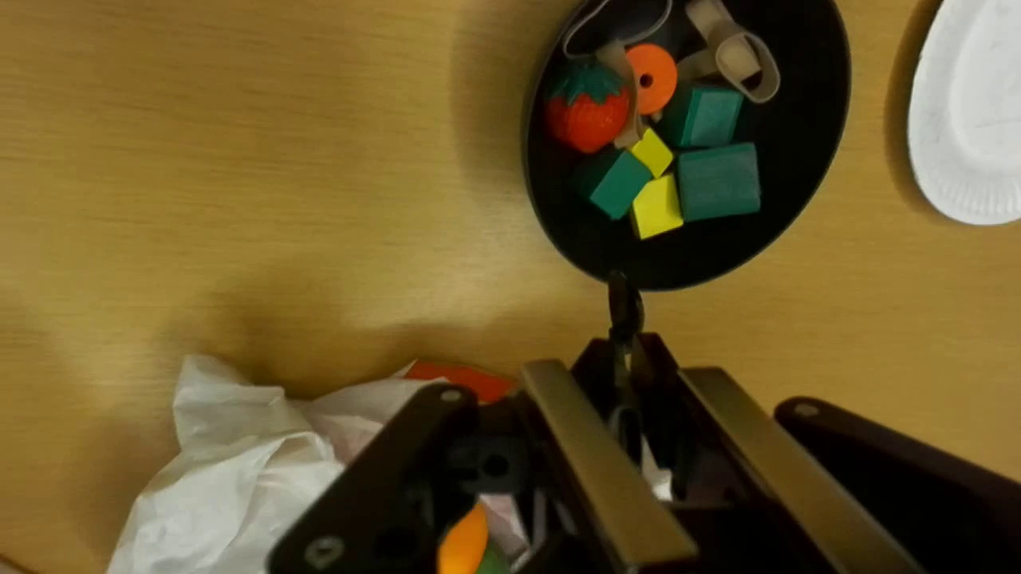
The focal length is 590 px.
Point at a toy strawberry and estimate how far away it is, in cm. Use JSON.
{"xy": [590, 96], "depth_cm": 28.4}
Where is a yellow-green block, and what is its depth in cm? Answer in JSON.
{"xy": [657, 204], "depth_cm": 33.1}
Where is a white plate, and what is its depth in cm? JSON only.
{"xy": [966, 96], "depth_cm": 38.1}
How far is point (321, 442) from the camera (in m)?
0.291
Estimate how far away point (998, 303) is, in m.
0.497
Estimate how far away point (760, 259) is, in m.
0.416
